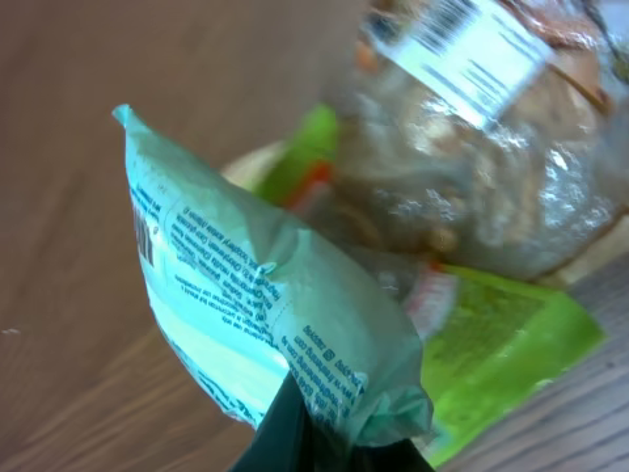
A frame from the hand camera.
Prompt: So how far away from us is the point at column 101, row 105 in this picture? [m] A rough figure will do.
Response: About 0.29m from the camera.

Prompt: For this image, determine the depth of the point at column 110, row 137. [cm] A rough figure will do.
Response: Somewhere near 29cm.

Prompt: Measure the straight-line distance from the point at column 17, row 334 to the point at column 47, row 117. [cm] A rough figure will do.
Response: It comes to 19cm.

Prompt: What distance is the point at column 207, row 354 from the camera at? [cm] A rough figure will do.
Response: Depth: 11cm.

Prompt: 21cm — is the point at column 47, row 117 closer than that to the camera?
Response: No

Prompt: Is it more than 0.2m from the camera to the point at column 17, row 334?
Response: Yes

